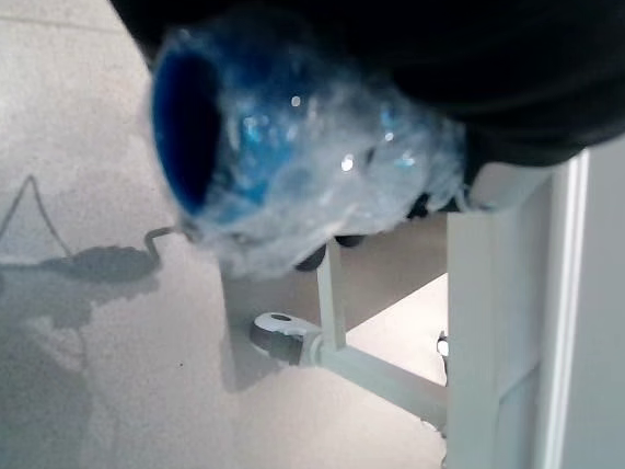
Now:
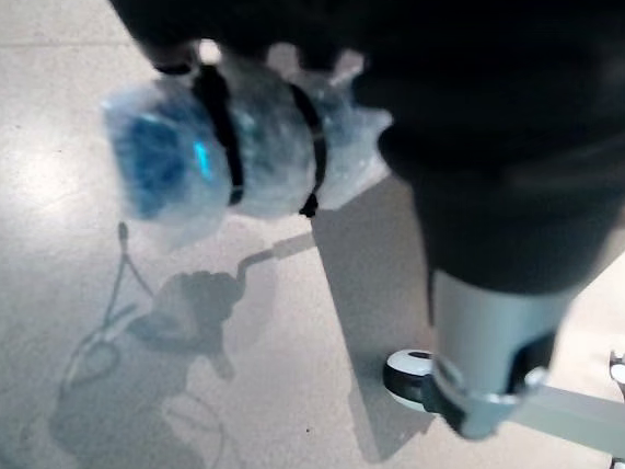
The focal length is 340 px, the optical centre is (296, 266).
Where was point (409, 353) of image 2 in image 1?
[272, 315]
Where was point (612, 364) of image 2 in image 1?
[439, 340]
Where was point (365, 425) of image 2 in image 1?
[229, 365]
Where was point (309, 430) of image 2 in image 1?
[182, 364]
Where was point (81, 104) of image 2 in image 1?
[8, 74]
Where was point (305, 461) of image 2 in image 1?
[176, 386]
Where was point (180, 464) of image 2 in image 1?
[69, 379]
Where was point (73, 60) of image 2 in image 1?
[4, 33]
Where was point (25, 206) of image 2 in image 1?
out of view
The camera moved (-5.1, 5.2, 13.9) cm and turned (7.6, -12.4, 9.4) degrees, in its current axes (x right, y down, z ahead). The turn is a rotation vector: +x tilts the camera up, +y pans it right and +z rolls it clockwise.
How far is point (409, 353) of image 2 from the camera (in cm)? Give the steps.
Match in image 1: (272, 315)
Lens distortion: small
Corrected for the turn = (272, 315) rotated by (-7.6, 12.4, -9.4) degrees = (359, 360)
Disparity in x = 359 - 409 = -50 px
Pixels from centre = 359 - 296 = 63 px
Depth = (focal length × move right - pixels from centre × move ahead) / disparity = (340 × (-5.1) - 63 × 13.9) / (-50) = (-1734 - 875.7) / (-50) = -2609.7 / (-50) = 52.2 cm
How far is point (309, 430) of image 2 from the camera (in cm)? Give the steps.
Match in image 1: (182, 364)
Lens distortion: small
Corrected for the turn = (182, 364) rotated by (-7.6, 12.4, -9.4) degrees = (277, 421)
Disparity in x = 277 - 309 = -32 px
Pixels from centre = 277 - 296 = -19 px
Depth = (focal length × move right - pixels from centre × move ahead) / disparity = (340 × (-5.1) - (-19) × 13.9) / (-32) = (-1734 - (-264.1)) / (-32) = -1469.9 / (-32) = 45.9 cm
